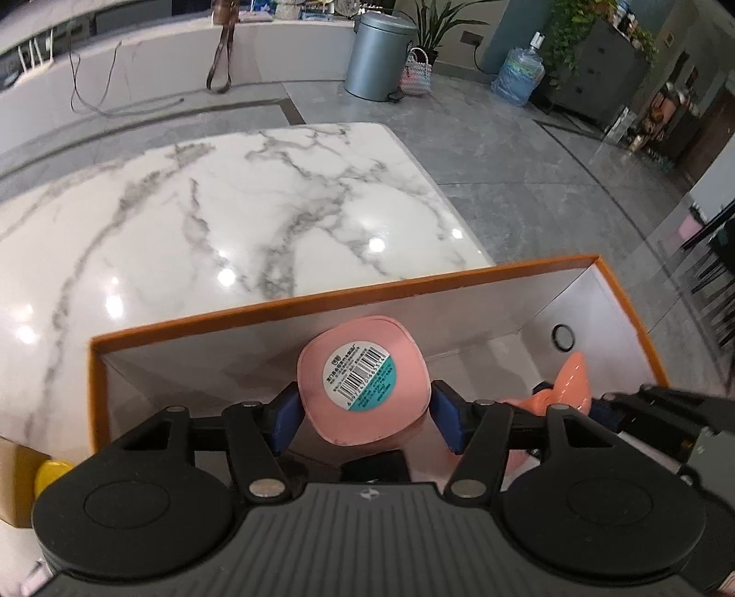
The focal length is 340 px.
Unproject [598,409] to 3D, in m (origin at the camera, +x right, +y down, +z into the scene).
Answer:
(0.117, 0.052, 0.140)

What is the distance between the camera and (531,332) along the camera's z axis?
0.277 m

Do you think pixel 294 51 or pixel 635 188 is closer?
pixel 294 51

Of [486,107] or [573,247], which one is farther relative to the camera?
[486,107]

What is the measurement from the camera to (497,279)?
17.3 cm

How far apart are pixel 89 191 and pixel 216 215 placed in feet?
0.574

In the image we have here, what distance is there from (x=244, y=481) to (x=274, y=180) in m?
0.327

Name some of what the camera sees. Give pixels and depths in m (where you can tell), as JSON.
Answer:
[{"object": "pink cup", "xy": [362, 381], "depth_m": 0.132}, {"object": "marble table", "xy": [229, 206], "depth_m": 0.299}, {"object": "cardboard box", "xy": [16, 481]}]

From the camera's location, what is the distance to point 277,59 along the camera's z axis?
1.187m

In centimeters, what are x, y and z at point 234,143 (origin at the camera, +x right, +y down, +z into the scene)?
(-15.9, -19.5, 35.4)

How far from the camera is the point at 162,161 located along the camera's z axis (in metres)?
0.314

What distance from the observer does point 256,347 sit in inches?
5.56

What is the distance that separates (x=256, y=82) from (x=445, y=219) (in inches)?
55.45

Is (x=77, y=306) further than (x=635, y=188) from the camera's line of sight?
No

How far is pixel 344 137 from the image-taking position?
403 millimetres

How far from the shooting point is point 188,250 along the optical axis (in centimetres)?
26.3

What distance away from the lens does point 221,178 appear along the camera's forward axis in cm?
31.7

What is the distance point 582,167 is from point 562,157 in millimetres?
162
